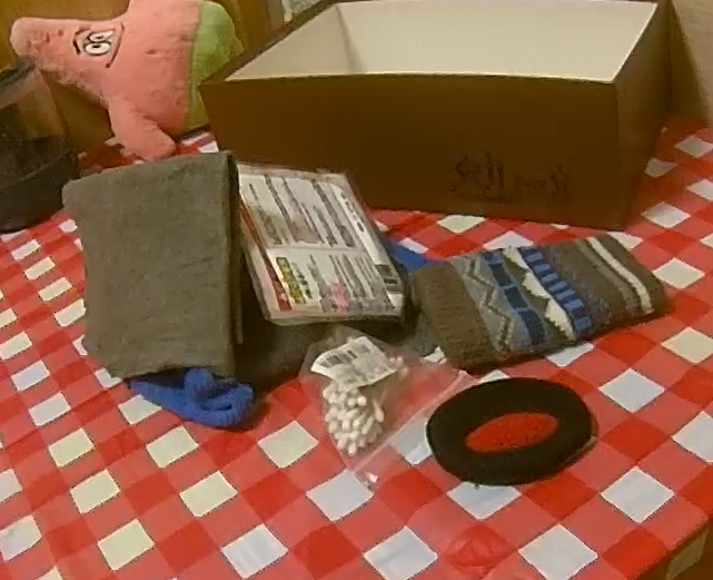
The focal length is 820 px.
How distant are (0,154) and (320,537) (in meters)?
0.573

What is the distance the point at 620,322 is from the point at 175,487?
0.279m

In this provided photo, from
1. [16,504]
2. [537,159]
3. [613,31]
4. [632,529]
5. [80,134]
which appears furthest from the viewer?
[80,134]

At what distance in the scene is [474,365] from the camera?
48.2 cm

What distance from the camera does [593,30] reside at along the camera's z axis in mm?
731

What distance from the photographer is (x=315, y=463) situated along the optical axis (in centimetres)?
44.8

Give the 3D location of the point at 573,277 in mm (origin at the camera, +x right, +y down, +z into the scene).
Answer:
(133, -11, 506)

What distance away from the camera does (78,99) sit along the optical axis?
900 mm

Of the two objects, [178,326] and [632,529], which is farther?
[178,326]

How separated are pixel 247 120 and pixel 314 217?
166 millimetres

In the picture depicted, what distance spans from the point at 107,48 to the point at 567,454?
658 millimetres

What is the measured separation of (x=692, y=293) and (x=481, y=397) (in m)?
0.170

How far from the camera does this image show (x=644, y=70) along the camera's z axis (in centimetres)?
60.0

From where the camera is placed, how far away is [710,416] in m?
0.413

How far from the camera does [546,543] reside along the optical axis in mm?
367

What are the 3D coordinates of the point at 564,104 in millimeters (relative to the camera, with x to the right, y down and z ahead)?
(135, -128, 536)

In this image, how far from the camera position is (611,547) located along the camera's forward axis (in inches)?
14.08

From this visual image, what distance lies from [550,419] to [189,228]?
0.234m

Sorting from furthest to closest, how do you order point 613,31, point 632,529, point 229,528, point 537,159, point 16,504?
point 613,31 > point 537,159 > point 16,504 > point 229,528 > point 632,529

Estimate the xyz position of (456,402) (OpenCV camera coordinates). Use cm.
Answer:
(5.4, 6.0, 44.3)

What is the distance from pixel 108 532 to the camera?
1.428ft

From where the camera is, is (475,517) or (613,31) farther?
(613,31)

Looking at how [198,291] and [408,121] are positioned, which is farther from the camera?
[408,121]
